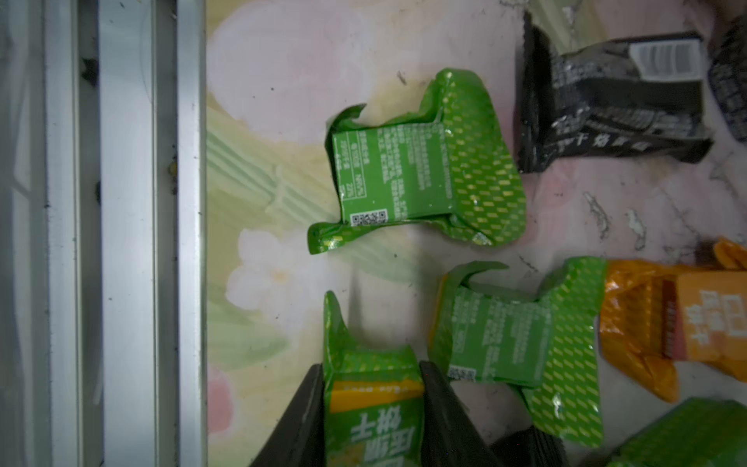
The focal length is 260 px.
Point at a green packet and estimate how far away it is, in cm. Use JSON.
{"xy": [429, 167], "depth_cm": 9.4}
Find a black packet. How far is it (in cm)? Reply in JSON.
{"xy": [611, 99], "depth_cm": 9.2}
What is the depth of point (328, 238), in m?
0.098
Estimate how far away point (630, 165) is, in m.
0.116
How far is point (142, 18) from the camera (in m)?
0.106
